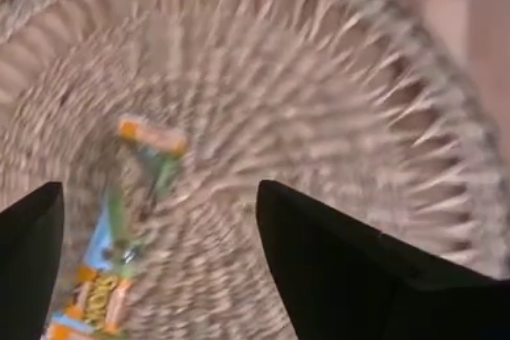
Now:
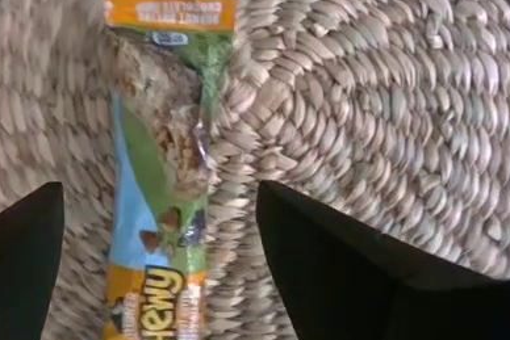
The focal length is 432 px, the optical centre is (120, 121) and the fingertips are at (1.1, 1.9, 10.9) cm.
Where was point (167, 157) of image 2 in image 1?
[127, 211]
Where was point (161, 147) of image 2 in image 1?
[125, 206]
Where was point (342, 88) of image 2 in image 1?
[239, 203]
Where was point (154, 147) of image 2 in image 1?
[122, 205]
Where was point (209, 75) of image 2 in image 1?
[163, 175]
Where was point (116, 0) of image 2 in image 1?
[126, 121]
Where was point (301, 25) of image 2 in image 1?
[224, 163]
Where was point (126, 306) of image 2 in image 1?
[83, 289]
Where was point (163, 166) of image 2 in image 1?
[124, 215]
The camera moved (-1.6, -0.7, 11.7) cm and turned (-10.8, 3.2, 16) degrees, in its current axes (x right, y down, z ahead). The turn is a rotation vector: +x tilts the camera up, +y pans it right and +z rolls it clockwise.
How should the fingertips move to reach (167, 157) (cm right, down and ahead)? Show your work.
Match in image 1: (127, 211)
Lens distortion: small
Without the rotation = (127, 211) rotated by (10.8, -3.2, -16) degrees = (116, 127)
Parallax in x = 116 - 167 = -51 px
Pixels from centre = 116 - 120 = -4 px
Depth = (focal length · move right - pixels from centre · move ahead) / parallax = (432 · (-1.6) - (-4) · 11.7) / (-51) = (-691.2 - (-46.8)) / (-51) = -644.4 / (-51) = 12.6 cm
Right of the camera = (x - centre x) · depth / focal length = (167 - 120) · 12.6 / 432 = 1.4 cm
Down from the camera = (y - centre y) · depth / focal length = (157 - 121) · 12.6 / 432 = 1.0 cm
From the fingertips = (right, down, depth) - fingertips = (1.4, 1.0, 12.6) - (1.1, 1.9, 10.9) = (0.3, -0.9, 1.7) cm
Between the fingers? no
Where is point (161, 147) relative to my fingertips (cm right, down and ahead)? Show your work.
Match in image 1: (125, 206)
Lens distortion: small
Without the rotation = (125, 206) rotated by (10.8, -3.2, -16) degrees = (113, 123)
Parallax in x = 113 - 161 = -48 px
Pixels from centre = 113 - 120 = -7 px
Depth = (focal length · move right - pixels from centre · move ahead) / parallax = (432 · (-1.6) - (-7) · 11.7) / (-48) = (-691.2 - (-81.9)) / (-48) = -609.3 / (-48) = 12.7 cm
Right of the camera = (x - centre x) · depth / focal length = (161 - 120) · 12.7 / 432 = 1.2 cm
Down from the camera = (y - centre y) · depth / focal length = (147 - 121) · 12.7 / 432 = 0.8 cm
From the fingertips = (right, down, depth) - fingertips = (1.2, 0.8, 12.7) - (1.1, 1.9, 10.9) = (0.1, -1.1, 1.8) cm
Between the fingers? no
